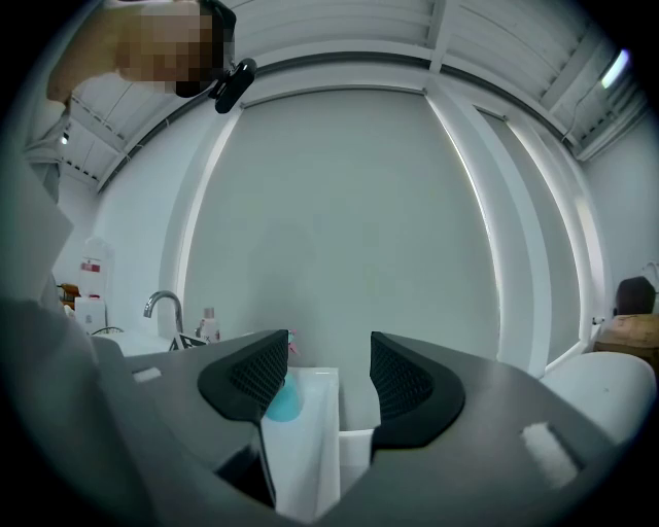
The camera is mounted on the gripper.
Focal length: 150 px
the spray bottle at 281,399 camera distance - 10 inches
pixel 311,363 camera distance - 20 inches
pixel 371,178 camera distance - 26 inches
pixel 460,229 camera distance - 23 inches
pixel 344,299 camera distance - 22 inches
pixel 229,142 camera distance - 32 inches
